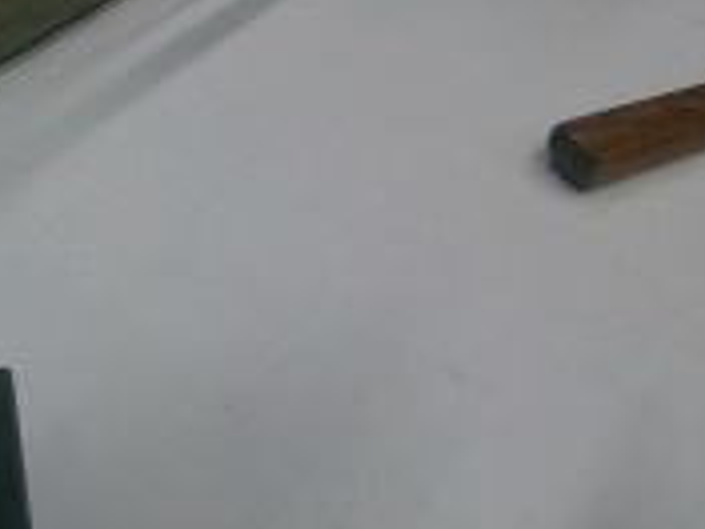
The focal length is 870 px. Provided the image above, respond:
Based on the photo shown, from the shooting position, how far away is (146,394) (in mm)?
151

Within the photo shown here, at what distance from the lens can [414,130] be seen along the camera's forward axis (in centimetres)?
21.0

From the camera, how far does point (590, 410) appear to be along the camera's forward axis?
15.6 centimetres

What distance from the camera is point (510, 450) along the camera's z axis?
0.148 meters

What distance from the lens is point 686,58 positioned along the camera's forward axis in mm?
242

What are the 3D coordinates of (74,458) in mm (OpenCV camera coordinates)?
(-46, 32, 141)

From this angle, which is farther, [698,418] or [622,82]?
[622,82]

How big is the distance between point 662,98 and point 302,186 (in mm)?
90

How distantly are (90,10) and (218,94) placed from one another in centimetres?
4.4

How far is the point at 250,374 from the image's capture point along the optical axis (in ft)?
0.512

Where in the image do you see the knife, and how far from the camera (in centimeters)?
(698, 122), 20.6 centimeters

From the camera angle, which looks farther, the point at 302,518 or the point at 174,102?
the point at 174,102

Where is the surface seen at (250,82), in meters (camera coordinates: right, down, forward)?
(-0.025, -0.044, 0.218)

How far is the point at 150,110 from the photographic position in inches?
8.13

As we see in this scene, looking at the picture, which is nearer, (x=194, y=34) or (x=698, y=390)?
(x=698, y=390)

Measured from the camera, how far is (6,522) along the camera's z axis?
8.1 cm

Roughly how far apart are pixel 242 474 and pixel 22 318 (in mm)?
53

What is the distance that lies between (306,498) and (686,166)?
127mm
